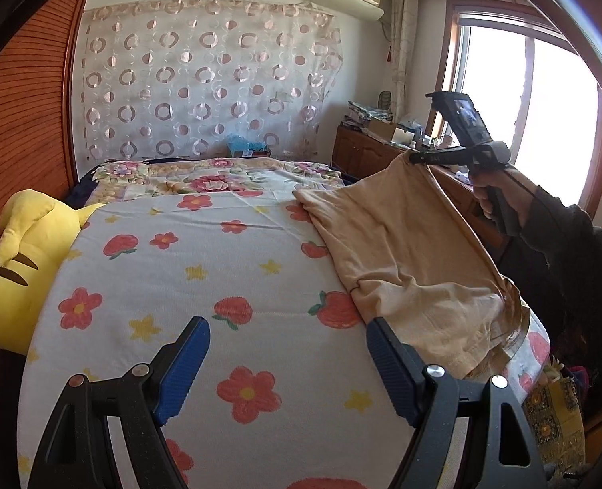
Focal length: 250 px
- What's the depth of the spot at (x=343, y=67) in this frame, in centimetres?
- Estimated at 180.2 centimetres.
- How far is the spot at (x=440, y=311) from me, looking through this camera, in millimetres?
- I'd say 208 millimetres.
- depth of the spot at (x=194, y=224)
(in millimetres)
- That's 299 millimetres.
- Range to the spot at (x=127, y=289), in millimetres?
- Roughly 190 millimetres from the viewpoint.
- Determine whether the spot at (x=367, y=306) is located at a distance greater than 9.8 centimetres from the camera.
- yes
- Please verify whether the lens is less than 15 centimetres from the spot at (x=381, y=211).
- no
